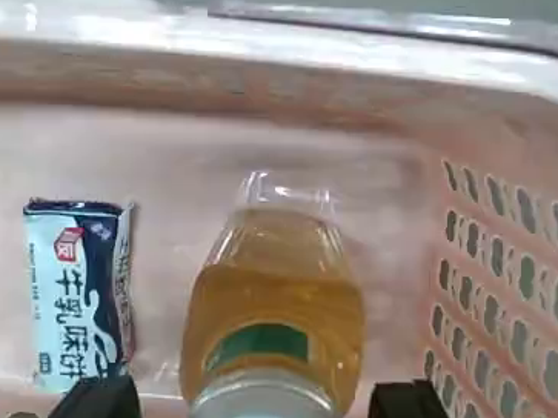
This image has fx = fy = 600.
Q1. How far does pixel (169,111) lie from the point of view of this shot (mm)? Format: JSON
A1. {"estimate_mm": 271}

Q2. Is pixel (392,65) more than 73 mm from where the picture was taken? Format: JSON
A2. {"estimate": true}

Q3. Could you check if pixel (380,185) is closer to the camera than 500 mm? Format: JSON
A3. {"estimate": true}

Q4. Where along the depth axis is pixel (323,171), counting from the camera (mm)? Format: JSON
A4. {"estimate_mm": 276}

Q5. Does pixel (28,19) appear deeper in the image than pixel (457,406)? Format: JSON
A5. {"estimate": false}

Q6. What's the camera depth reading for pixel (146,214) (mm)? Format: JSON
A6. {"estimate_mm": 282}

